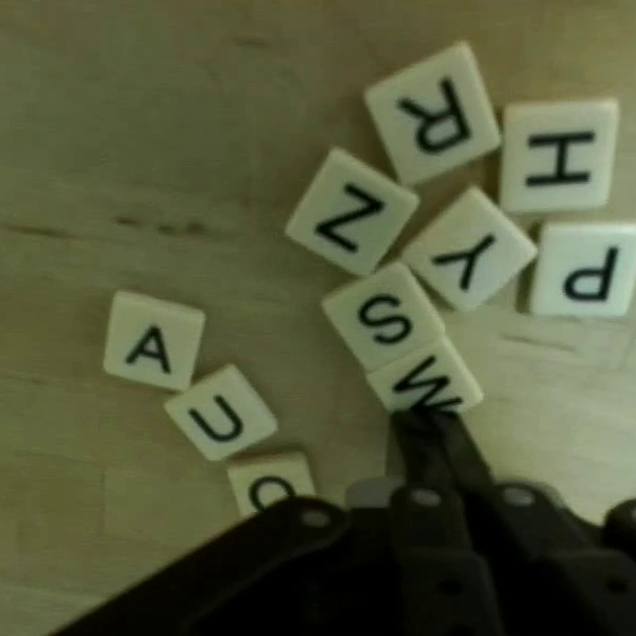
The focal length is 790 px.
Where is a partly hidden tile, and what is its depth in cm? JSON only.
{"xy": [471, 251], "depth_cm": 14.9}
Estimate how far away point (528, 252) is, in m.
0.149
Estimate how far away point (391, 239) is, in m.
0.149
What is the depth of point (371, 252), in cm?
15.1
